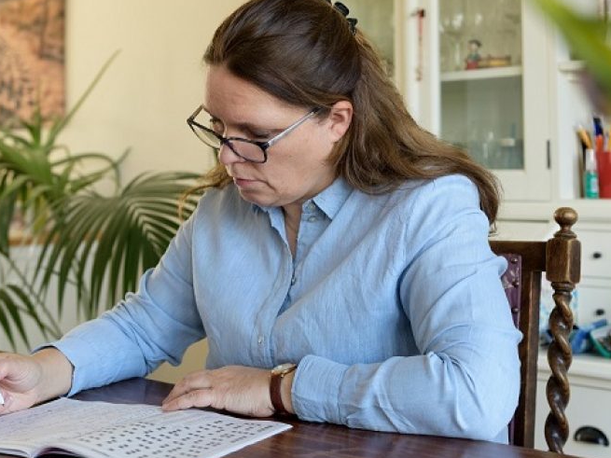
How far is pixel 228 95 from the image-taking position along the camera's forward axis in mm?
1351

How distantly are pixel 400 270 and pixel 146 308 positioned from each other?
19.3 inches

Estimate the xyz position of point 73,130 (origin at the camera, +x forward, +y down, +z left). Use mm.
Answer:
(3974, -408, 958)

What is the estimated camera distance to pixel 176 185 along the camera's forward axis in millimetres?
2905

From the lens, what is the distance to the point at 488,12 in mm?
2731

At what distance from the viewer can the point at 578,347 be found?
2.43m

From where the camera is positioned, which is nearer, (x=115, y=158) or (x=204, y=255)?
(x=204, y=255)

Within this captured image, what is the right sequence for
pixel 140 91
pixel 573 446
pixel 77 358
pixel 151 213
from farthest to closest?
pixel 140 91
pixel 151 213
pixel 573 446
pixel 77 358

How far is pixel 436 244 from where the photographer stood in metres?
1.26

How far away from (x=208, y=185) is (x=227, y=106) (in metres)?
0.31

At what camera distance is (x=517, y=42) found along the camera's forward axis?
265cm

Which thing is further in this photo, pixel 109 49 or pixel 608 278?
pixel 109 49

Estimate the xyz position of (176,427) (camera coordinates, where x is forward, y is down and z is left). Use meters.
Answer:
(1.11, 0.23, 0.15)

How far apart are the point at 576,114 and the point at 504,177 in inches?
10.0

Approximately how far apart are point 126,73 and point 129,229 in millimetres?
1216

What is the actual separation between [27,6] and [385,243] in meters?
3.21

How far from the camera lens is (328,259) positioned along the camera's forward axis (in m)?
1.38

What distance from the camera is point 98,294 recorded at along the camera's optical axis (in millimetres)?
2685

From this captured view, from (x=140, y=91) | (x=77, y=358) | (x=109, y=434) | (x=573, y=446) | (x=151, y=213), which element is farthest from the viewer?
(x=140, y=91)

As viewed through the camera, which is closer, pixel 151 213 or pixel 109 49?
pixel 151 213

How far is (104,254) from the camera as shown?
267 cm

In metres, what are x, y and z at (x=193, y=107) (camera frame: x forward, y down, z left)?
(3.47, -0.44, 0.40)

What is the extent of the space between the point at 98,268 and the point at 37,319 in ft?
0.91
